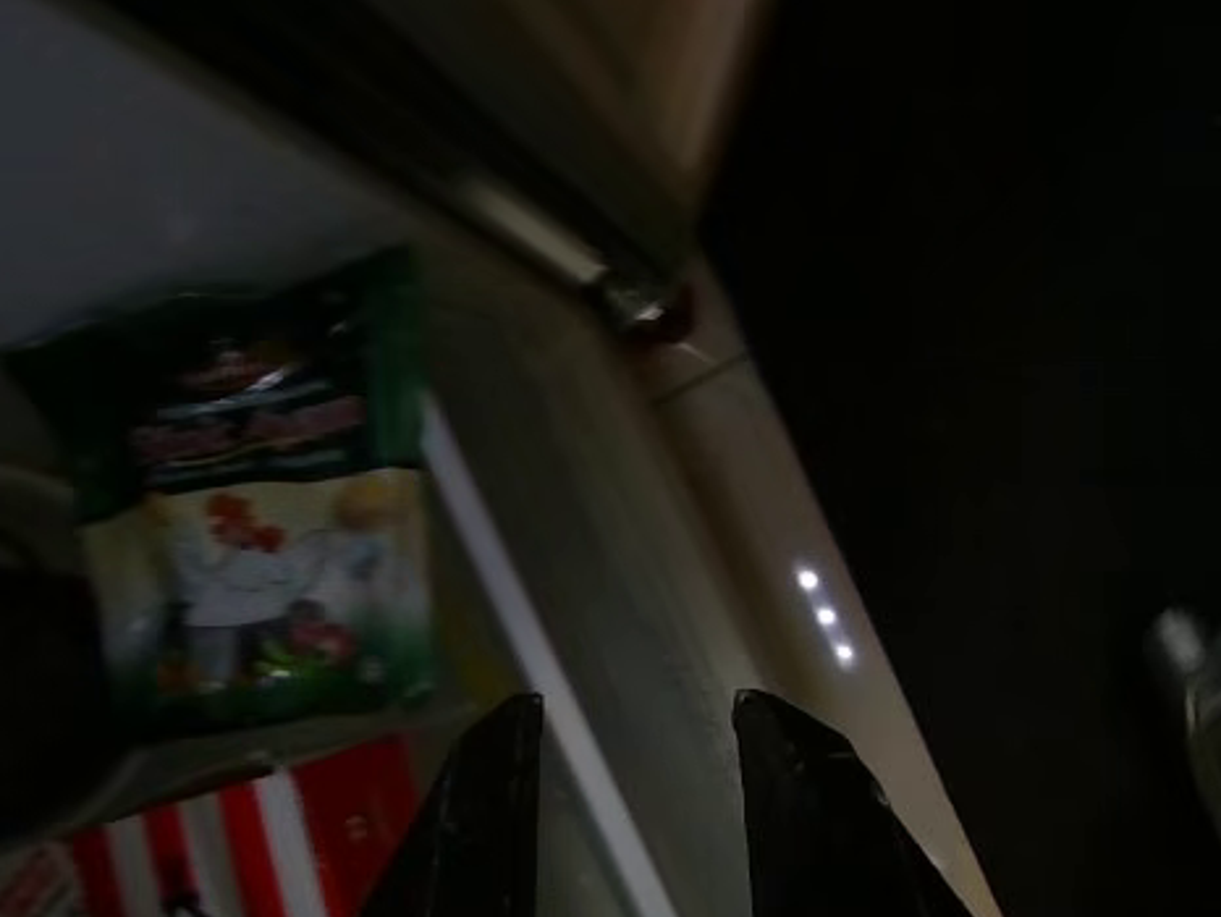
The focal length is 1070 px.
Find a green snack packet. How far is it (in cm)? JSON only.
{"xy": [237, 430], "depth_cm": 36.8}
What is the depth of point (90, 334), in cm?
35.8
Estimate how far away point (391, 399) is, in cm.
37.1
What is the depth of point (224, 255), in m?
0.345
